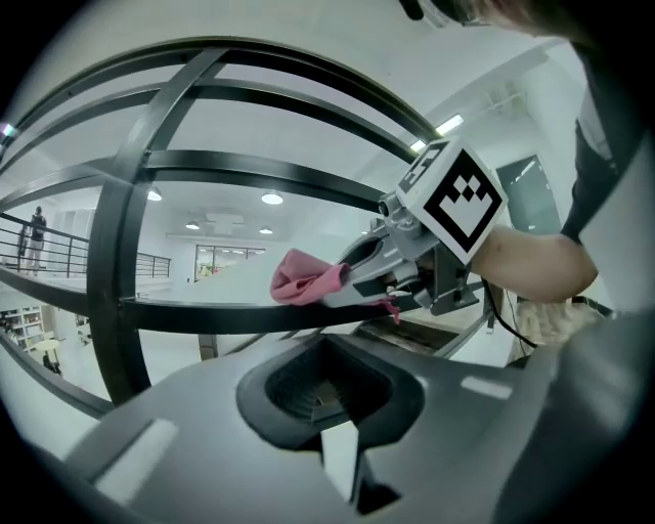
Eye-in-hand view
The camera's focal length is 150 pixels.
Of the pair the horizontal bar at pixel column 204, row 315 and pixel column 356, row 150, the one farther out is pixel column 356, row 150.
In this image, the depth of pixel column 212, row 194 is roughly 3.76m.
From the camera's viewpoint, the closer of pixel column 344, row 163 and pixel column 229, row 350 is pixel column 229, row 350.
